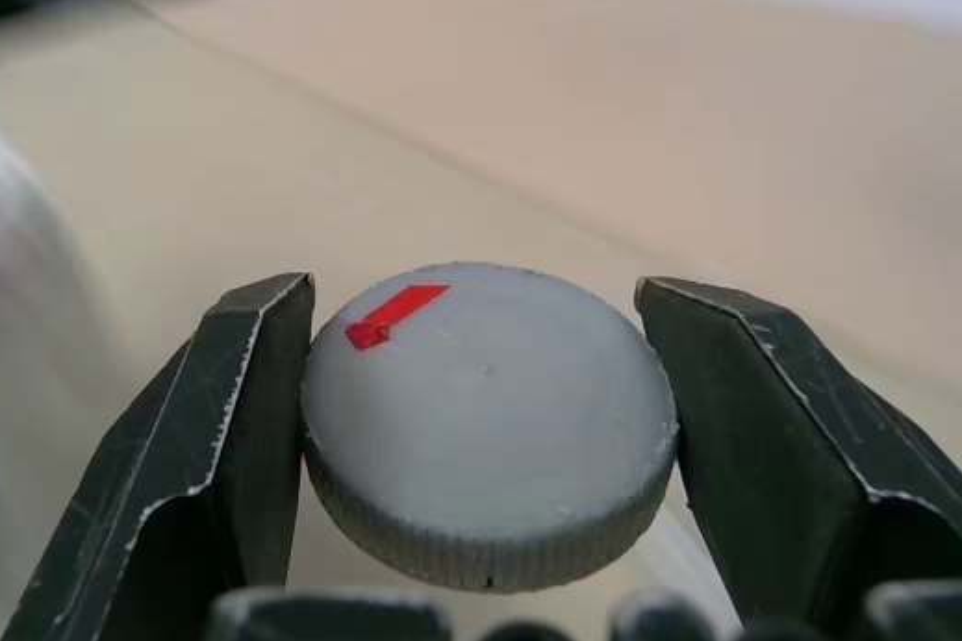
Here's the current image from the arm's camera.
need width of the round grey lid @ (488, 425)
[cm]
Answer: It measures about 4.3 cm.
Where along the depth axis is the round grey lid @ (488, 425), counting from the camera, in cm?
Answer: The round grey lid @ (488, 425) sits about 8.2 cm away.
